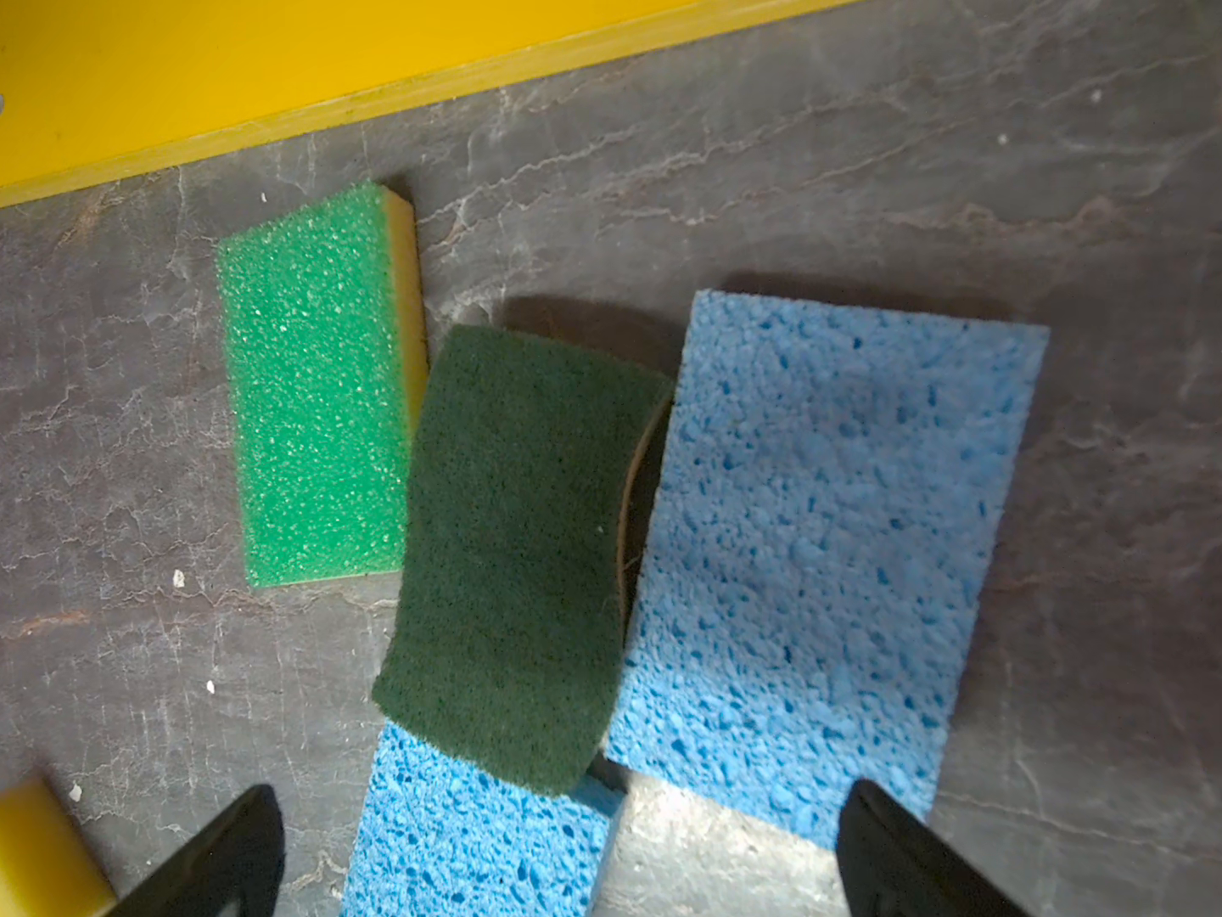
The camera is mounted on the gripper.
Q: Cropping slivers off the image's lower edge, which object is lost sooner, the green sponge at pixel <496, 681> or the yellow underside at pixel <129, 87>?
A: The green sponge.
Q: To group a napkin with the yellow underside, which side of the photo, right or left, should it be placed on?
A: Left.
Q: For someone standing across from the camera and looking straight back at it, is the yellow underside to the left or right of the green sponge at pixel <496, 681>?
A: Right.
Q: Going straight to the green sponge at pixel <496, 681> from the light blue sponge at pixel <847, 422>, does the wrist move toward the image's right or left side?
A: Left.
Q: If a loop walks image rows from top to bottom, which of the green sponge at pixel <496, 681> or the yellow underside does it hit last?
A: The green sponge.
